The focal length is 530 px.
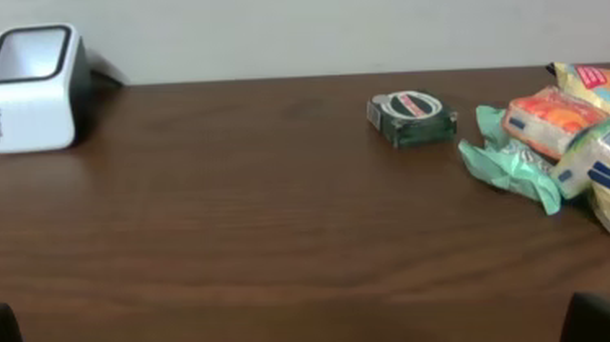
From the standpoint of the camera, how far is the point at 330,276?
348 millimetres

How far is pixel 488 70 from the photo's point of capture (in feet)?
2.038

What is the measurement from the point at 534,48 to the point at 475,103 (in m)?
0.134

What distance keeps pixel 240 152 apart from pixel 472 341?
26.1cm

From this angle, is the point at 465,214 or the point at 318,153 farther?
the point at 318,153

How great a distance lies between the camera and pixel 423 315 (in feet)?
1.047

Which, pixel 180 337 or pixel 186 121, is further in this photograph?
pixel 186 121

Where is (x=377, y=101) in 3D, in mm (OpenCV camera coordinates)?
(68, -66, 507)

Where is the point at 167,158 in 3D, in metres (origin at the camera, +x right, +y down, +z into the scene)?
(-0.126, -0.011, 0.478)

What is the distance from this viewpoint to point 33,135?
1.549 feet

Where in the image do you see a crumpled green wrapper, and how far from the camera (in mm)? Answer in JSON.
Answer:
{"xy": [511, 171], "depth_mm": 411}

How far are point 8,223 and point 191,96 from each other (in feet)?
0.808

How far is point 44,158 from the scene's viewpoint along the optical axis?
0.485 m

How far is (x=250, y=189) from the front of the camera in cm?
43.1

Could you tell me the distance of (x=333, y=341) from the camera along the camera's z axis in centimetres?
30.4

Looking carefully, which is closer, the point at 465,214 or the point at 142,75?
the point at 465,214

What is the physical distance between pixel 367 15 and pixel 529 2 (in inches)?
7.10

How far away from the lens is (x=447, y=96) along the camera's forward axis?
22.42 inches
